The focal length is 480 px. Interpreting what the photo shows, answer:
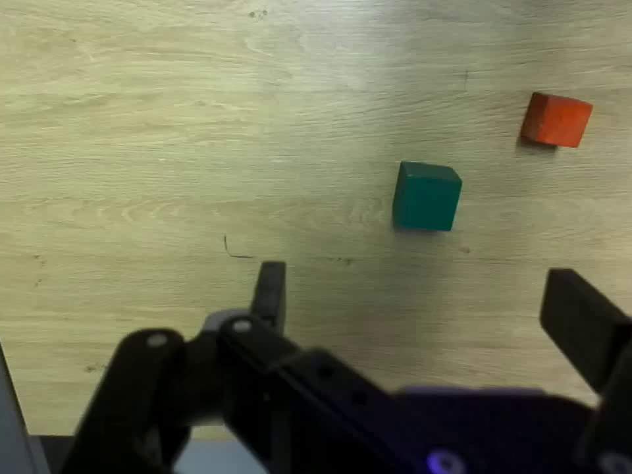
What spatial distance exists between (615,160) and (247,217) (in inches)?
14.44

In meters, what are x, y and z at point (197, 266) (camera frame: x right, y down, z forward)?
(-0.130, 0.032, 0.530)

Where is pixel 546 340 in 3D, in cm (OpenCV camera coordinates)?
(26.1, 11.8, 54.9)

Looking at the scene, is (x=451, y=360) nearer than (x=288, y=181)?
No

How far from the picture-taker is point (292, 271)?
52.8cm

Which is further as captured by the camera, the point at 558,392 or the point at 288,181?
the point at 558,392

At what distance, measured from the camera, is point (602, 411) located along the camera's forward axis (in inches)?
3.31

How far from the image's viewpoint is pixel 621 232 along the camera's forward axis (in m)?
0.497

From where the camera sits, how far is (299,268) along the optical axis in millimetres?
526

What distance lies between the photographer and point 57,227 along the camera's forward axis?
1.701ft

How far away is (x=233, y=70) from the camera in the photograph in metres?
0.451

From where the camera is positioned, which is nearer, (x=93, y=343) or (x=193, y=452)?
(x=93, y=343)

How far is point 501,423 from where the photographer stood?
0.090 meters

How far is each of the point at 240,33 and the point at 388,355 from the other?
0.378 m

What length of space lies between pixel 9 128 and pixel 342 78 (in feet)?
1.090

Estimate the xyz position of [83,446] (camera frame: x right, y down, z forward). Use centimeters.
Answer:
(-4.0, 3.6, 8.3)

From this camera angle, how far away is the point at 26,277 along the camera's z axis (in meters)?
0.544

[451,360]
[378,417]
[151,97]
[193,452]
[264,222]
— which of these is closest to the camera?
[378,417]

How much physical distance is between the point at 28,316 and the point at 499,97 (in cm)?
56.5

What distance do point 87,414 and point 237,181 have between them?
41.2cm

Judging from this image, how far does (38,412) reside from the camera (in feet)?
2.028

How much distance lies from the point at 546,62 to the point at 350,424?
45.2 centimetres

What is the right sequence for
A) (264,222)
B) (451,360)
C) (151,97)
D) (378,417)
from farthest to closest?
(451,360)
(264,222)
(151,97)
(378,417)
